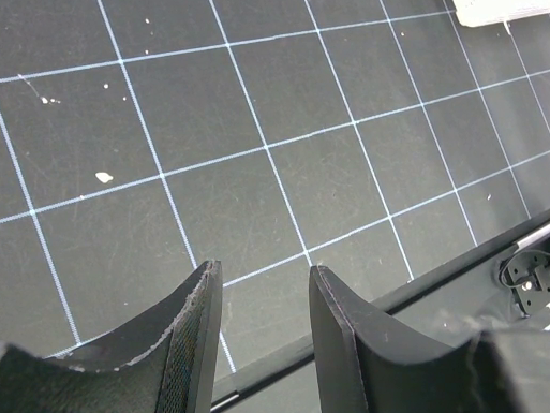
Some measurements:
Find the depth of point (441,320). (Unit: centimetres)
Point (441,320) sits about 45 cm away.
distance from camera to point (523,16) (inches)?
It's about 24 in away.
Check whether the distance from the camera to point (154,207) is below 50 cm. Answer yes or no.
Yes
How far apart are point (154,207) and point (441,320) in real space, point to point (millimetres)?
It comes to 318 mm.
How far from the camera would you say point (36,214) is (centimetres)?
32 cm or so.
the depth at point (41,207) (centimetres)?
It's roughly 32 cm from the lens.
